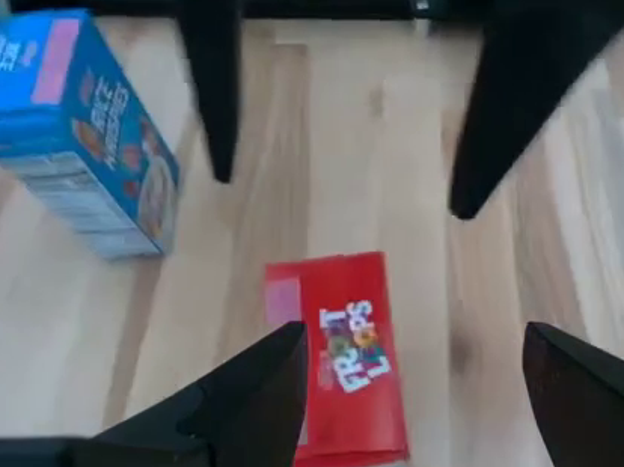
Query: In the direction the gripper is pointing, how far off is the box located at column 58, row 121?
Result: To be level with the box located at column 58, row 121, the gripper must still advance 12.2 centimeters.
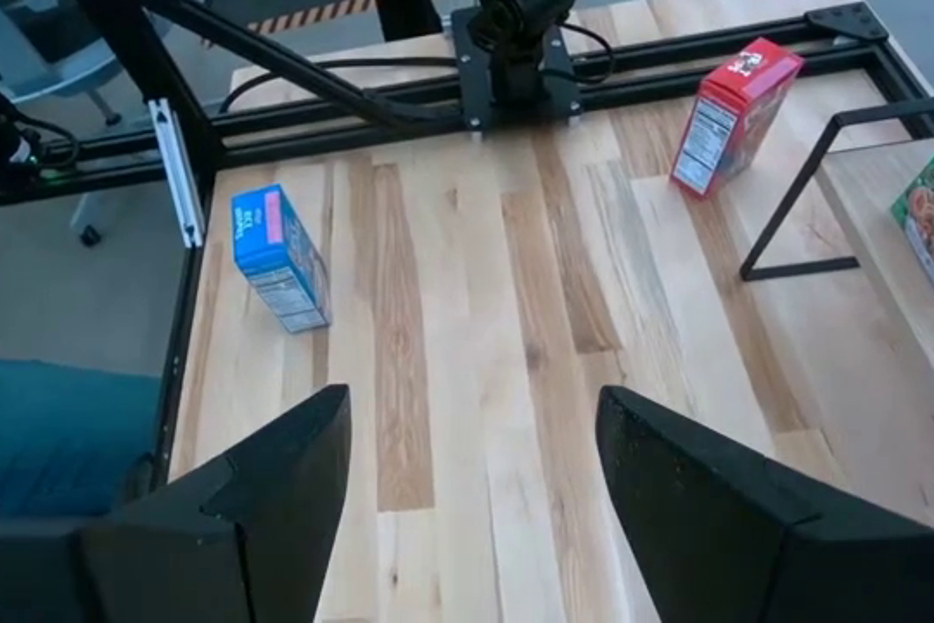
Query: In the direction the gripper is pointing, how far off is the green cereal box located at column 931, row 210?
Result: To be level with the green cereal box, the gripper must still advance 21.6 centimeters.
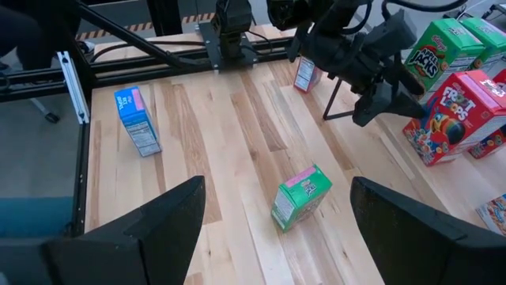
Query: In the direction the gripper is pointing, how far off is the red box located at column 464, row 107?
Result: To be level with the red box located at column 464, row 107, the gripper must still advance 21.2 centimeters.
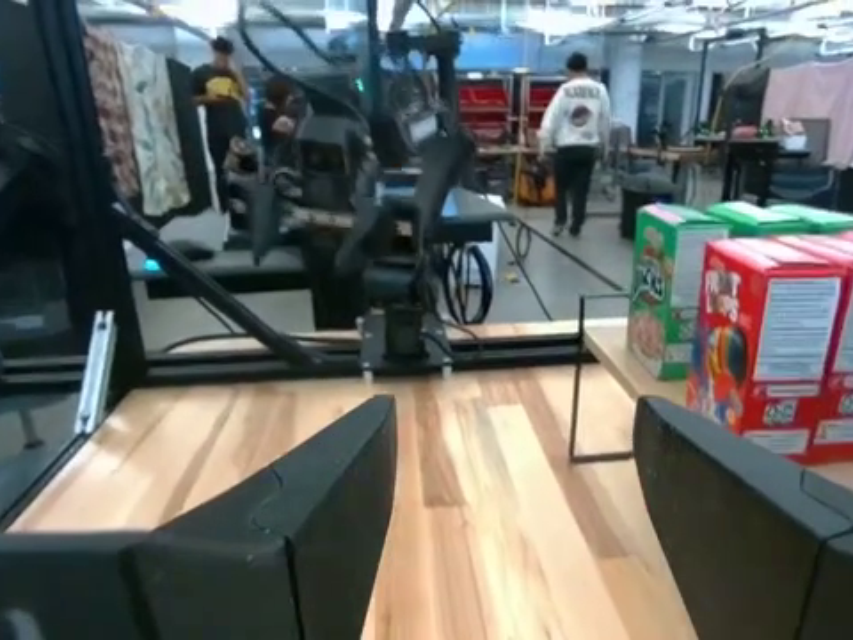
Query: In the direction the gripper is pointing, how far off is the green cereal box located at column 752, row 221?
Result: To be level with the green cereal box located at column 752, row 221, the gripper must still advance 31.7 centimeters.
